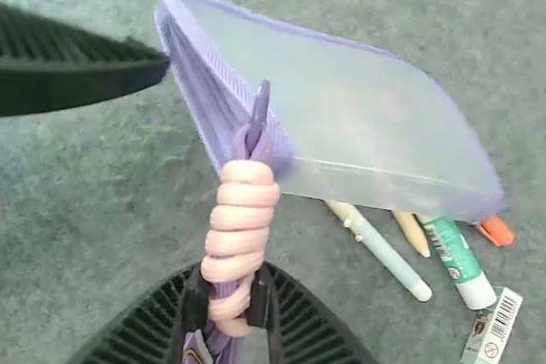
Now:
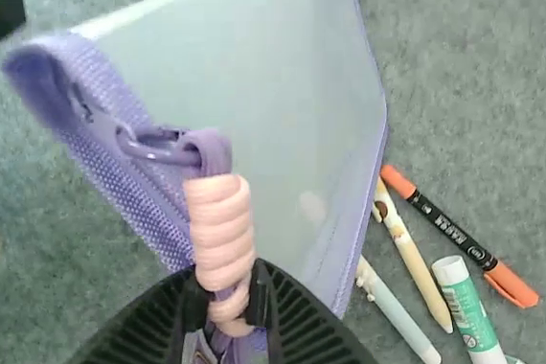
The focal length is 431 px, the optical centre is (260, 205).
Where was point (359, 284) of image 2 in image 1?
[346, 225]
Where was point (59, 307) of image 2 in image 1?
[60, 268]
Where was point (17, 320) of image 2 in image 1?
[19, 283]
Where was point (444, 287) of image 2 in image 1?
[426, 224]
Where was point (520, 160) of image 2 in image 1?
[486, 106]
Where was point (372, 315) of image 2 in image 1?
[361, 256]
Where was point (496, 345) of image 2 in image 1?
[481, 275]
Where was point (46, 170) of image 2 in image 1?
[40, 140]
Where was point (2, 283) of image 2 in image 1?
[2, 248]
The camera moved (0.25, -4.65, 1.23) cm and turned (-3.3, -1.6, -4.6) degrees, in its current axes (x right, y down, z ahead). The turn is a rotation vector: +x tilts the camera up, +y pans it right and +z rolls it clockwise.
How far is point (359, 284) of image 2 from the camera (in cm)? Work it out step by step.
Same point in image 1: (346, 225)
Lens distortion: small
Without the rotation = (346, 225) rotated by (3.3, 1.6, 4.6) degrees = (358, 208)
Disparity in y = 208 - 284 = -76 px
Pixels from centre = 208 - 205 = 3 px
Depth = (focal length * move down - pixels from centre * move ahead) / disparity = (431 * (-4.65) - 3 * 1.23) / (-76) = (-2004.15 - 3.69) / (-76) = -2007.84 / (-76) = 26.4 cm
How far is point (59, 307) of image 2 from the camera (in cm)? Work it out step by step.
Same point in image 1: (60, 268)
Lens distortion: small
Without the rotation = (60, 268) rotated by (3.3, 1.6, 4.6) degrees = (72, 227)
Disparity in y = 227 - 307 = -80 px
Pixels from centre = 227 - 205 = 22 px
Depth = (focal length * move down - pixels from centre * move ahead) / disparity = (431 * (-4.65) - 22 * 1.23) / (-80) = (-2004.15 - 27.06) / (-80) = -2031.21 / (-80) = 25.4 cm
